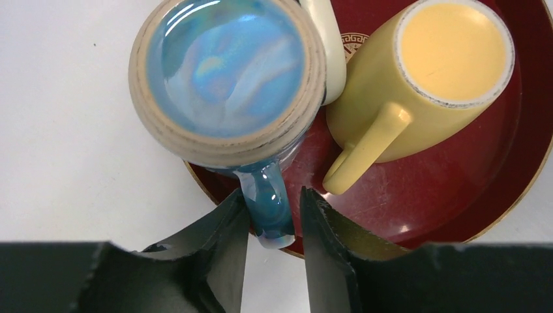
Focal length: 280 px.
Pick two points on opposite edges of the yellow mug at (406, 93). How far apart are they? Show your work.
Actual span ≈ 6.7 cm
Edge pixels: (369, 38), (439, 142)
Apparent span = sqrt((439 - 369)^2 + (142 - 38)^2) = 125 px
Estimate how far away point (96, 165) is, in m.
0.227
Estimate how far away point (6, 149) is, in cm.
22.9
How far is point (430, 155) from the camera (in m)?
0.225
